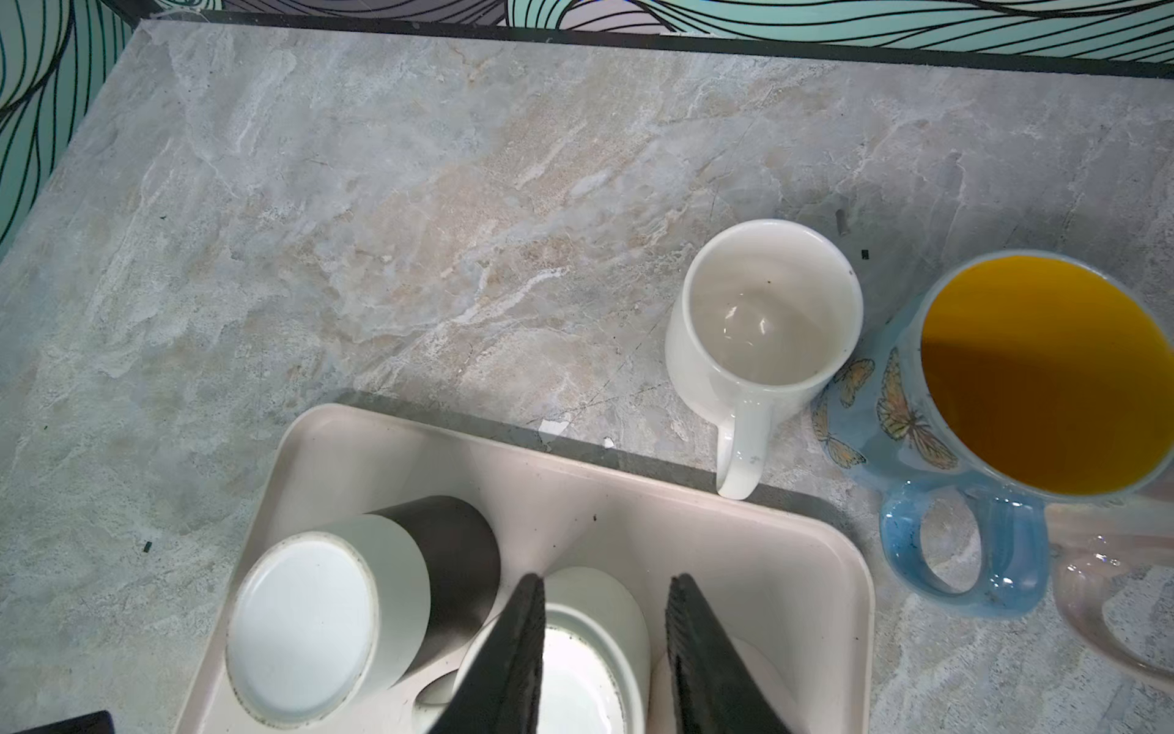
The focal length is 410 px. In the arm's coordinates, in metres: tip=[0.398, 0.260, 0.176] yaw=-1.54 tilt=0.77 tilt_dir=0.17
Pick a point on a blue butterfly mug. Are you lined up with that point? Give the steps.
Blue butterfly mug: pixel (1041, 374)
Going straight down, the gripper lands at: (635, 534)
Gap right in the picture ≈ 0.187 m
Gap up in the picture ≈ 0.069 m
Picture right, in the arm's axes = (cos(yaw), sin(yaw)) = (cos(-1.54), sin(-1.54)) = (0.031, -1.000)
Picture up, in the arm's axes = (-sin(yaw), cos(yaw)) = (1.000, 0.031)
Move = gap right · picture right + gap up · picture up = 0.187 · (0.031, -1.000) + 0.069 · (1.000, 0.031) = (0.075, -0.185) m
New position = tip + move = (0.398, 0.260) + (0.075, -0.185) = (0.473, 0.075) m
Distance to move = √(0.075² + (-0.185)²) = 0.200 m
Lined up (within 0.02 m)? 0.200 ≥ 0.02, so no
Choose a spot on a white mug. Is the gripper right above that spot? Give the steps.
White mug: pixel (762, 319)
Going straight down, the gripper lands at: (635, 534)
Gap right in the picture ≈ 0.089 m
Gap up in the picture ≈ 0.127 m
Picture right, in the arm's axes = (cos(yaw), sin(yaw)) = (cos(-1.54), sin(-1.54)) = (0.031, -1.000)
Picture up, in the arm's axes = (-sin(yaw), cos(yaw)) = (1.000, 0.031)
Move = gap right · picture right + gap up · picture up = 0.089 · (0.031, -1.000) + 0.127 · (1.000, 0.031) = (0.130, -0.085) m
New position = tip + move = (0.398, 0.260) + (0.130, -0.085) = (0.528, 0.175) m
Distance to move = √(0.130² + (-0.085)²) = 0.155 m
Lined up (within 0.02 m)? 0.155 ≥ 0.02, so no
